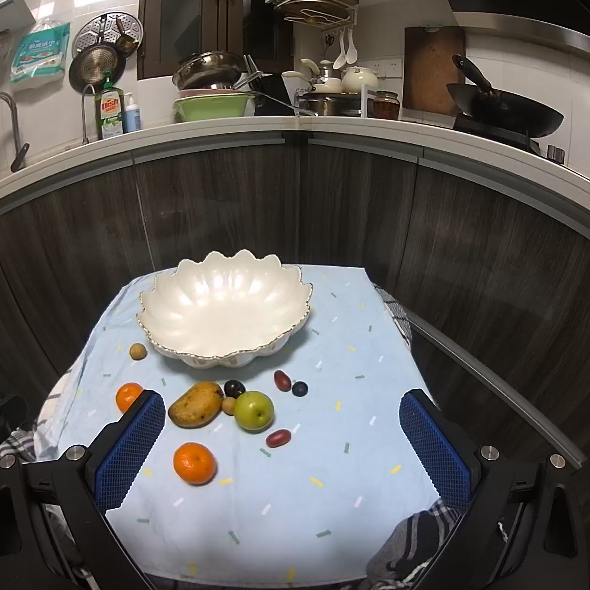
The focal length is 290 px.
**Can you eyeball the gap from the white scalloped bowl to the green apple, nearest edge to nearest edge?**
1.7 inches.

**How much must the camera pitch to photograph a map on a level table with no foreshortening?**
56 degrees.

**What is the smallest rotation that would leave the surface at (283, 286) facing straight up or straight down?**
52 degrees.

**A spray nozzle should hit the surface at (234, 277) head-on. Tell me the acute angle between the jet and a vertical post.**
45 degrees.

